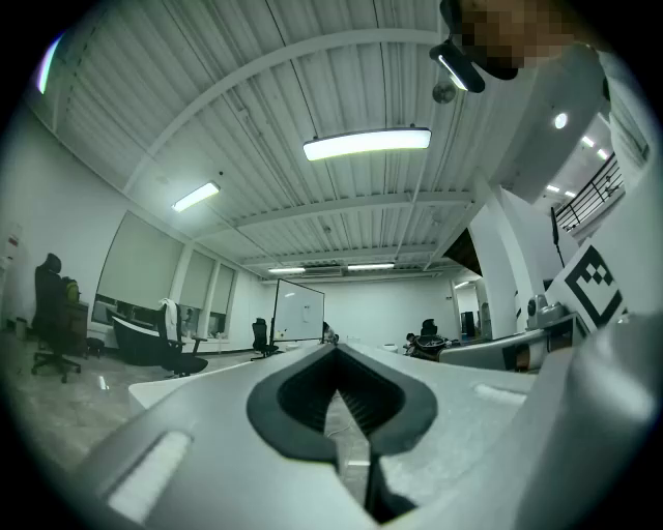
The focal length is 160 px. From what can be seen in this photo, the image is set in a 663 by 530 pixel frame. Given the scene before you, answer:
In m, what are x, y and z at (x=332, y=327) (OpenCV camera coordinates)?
(-0.035, 1.856, 4.419)

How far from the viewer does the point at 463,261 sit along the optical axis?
10.510 feet

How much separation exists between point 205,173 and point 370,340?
16.624 ft

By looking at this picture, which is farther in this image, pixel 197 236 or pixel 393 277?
pixel 393 277

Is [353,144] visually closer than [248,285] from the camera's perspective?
Yes

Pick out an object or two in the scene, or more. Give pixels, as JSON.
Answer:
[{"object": "dark bathtub", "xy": [140, 336]}]

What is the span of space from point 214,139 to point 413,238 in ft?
12.204

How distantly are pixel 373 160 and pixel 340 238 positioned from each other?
1825 mm

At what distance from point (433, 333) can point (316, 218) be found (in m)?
3.000

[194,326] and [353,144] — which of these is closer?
[353,144]

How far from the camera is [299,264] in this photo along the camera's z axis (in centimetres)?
452.8

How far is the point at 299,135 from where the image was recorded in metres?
1.308

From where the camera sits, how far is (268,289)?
5.056 meters

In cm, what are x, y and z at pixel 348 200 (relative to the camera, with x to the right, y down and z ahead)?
(22.3, -93.7, 215.6)

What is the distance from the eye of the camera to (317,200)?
2.239 meters

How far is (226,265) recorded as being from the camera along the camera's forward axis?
391.4 centimetres

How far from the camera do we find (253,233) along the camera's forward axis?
3069 mm

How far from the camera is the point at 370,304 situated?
4461mm
